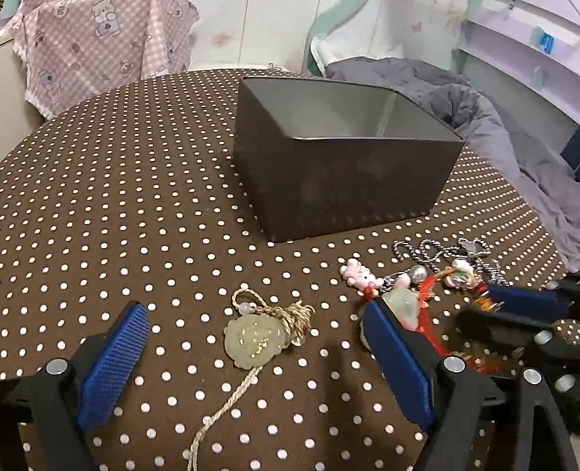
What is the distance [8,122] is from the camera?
1.865 feet

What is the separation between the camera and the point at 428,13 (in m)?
1.47

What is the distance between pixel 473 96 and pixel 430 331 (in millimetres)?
1112

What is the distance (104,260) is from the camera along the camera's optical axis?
144 mm

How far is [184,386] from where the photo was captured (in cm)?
11.0

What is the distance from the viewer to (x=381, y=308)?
10.7 cm

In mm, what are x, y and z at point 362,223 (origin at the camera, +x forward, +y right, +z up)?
(198, 48, 8)

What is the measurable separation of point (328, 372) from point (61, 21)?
107.5 cm

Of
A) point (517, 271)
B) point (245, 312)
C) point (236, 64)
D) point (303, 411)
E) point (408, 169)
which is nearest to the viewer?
point (303, 411)

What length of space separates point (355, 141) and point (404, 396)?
114mm

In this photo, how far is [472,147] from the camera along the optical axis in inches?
31.92

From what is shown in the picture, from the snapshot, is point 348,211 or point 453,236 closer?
point 348,211

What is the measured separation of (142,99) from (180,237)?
0.717 ft

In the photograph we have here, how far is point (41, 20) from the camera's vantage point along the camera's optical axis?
528 millimetres

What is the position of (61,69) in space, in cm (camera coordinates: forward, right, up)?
(66.9, -70.8, 52.3)

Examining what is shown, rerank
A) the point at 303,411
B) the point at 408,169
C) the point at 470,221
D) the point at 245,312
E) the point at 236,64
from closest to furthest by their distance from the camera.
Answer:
the point at 303,411 < the point at 245,312 < the point at 408,169 < the point at 470,221 < the point at 236,64

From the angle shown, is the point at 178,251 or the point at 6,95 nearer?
the point at 178,251

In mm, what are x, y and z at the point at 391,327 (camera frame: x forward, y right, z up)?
(95, 34, -30)

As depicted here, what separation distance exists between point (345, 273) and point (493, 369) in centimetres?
10.8

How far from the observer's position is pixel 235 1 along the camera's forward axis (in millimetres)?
1237

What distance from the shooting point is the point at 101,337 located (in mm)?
78

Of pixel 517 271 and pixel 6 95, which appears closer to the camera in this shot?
pixel 517 271

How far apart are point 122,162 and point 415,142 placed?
8.03 inches
